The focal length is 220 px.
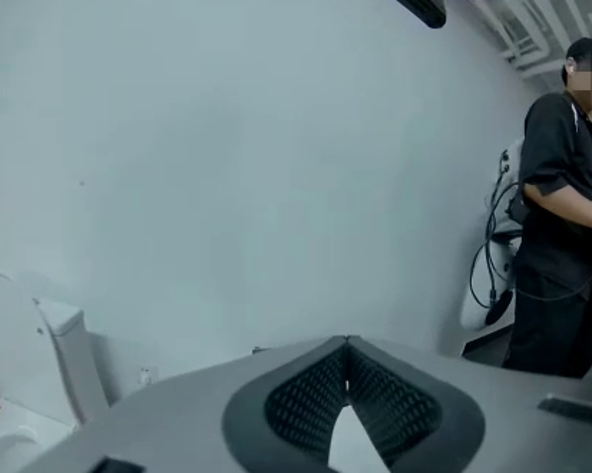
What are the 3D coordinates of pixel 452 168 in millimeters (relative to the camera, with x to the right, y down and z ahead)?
(732, -332, 832)

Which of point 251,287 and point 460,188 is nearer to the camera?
point 251,287

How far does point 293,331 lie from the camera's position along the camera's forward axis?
29.09 inches

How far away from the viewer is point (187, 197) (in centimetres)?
62.2

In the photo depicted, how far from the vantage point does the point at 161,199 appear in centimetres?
60.7

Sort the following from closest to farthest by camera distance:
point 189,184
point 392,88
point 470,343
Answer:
point 189,184, point 392,88, point 470,343

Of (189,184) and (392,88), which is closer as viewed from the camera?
(189,184)

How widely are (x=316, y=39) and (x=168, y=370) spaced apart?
129.1 centimetres

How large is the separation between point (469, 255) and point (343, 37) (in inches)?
47.51

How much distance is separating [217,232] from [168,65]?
1.858ft

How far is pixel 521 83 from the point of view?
98.3cm

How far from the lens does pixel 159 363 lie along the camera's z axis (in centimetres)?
65.2

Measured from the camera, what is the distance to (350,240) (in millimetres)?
749

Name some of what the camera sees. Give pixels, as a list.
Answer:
- person (564,235)

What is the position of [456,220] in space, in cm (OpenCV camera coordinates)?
(77.5, -8.1, 86.9)

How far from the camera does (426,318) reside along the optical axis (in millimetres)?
886

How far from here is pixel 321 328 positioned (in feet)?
2.50

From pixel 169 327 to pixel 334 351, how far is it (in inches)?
29.19
